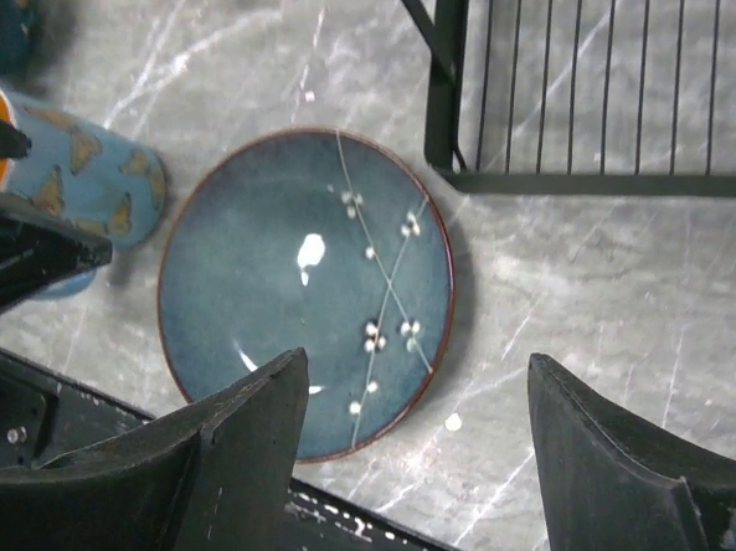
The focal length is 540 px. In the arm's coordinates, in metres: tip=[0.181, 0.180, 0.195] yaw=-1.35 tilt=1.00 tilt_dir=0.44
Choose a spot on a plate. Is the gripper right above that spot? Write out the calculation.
Plate: at (308, 263)
Going straight down, the gripper lands at: (527, 352)
Gap right in the image ~ -0.143 m
Gap up in the image ~ 0.059 m
Image right, in the arm's axes = (cos(yaw), sin(yaw)) = (cos(-1.35), sin(-1.35)) = (0.219, -0.976)
Image up, in the arm's axes = (-sin(yaw), cos(yaw)) = (0.976, 0.219)
Move = gap right * image right + gap up * image up = -0.143 * (0.219, -0.976) + 0.059 * (0.976, 0.219) = (0.026, 0.152) m
New position = tip + move = (0.181, 0.180) + (0.026, 0.152) = (0.207, 0.332) m
Distance to move = sqrt(0.026**2 + 0.152**2) = 0.154 m
Lined up (within 0.02 m)? 0.154 >= 0.02, so no
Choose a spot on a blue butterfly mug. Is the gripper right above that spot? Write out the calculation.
Blue butterfly mug: at (88, 174)
Going straight down, the gripper lands at: (527, 352)
Gap right in the image ~ -0.264 m
Gap up in the image ~ 0.113 m
Image right, in the arm's axes = (cos(yaw), sin(yaw)) = (cos(-1.35), sin(-1.35)) = (0.219, -0.976)
Image up, in the arm's axes = (-sin(yaw), cos(yaw)) = (0.976, 0.219)
Move = gap right * image right + gap up * image up = -0.264 * (0.219, -0.976) + 0.113 * (0.976, 0.219) = (0.052, 0.282) m
New position = tip + move = (0.181, 0.180) + (0.052, 0.282) = (0.233, 0.462) m
Distance to move = sqrt(0.052**2 + 0.282**2) = 0.287 m
Lined up (within 0.02 m)? 0.287 >= 0.02, so no
